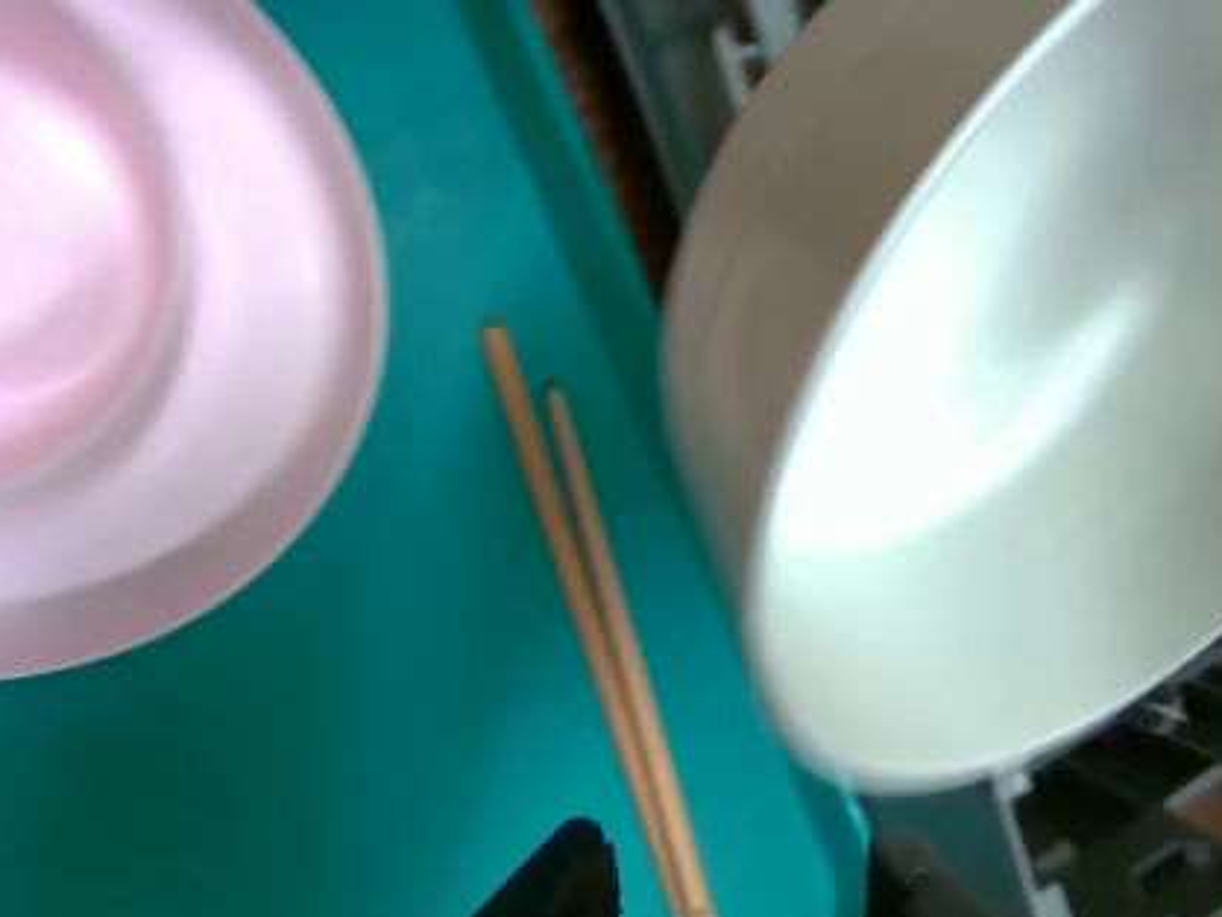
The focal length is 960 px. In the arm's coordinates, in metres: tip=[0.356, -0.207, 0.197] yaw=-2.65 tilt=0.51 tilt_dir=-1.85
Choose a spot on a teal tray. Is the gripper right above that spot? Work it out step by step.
Teal tray: pixel (150, 851)
Spot straight below the gripper: (492, 582)
Error right in the image ≈ -0.092 m
Error up in the image ≈ -0.070 m
Image right, in the arm's axes = (cos(yaw), sin(yaw)) = (cos(-2.65), sin(-2.65)) = (-0.882, -0.472)
Image up, in the arm's axes = (-sin(yaw), cos(yaw)) = (0.472, -0.882)
Move = error right · image right + error up · image up = -0.092 · (-0.882, -0.472) + (-0.070) · (0.472, -0.882) = (0.048, 0.105) m
Goal = tip + move = (0.356, -0.207) + (0.048, 0.105) = (0.404, -0.102) m
Distance to move = √(0.048² + 0.105²) = 0.115 m
Lined up (within 0.02 m)? 0.115 ≥ 0.02, so no
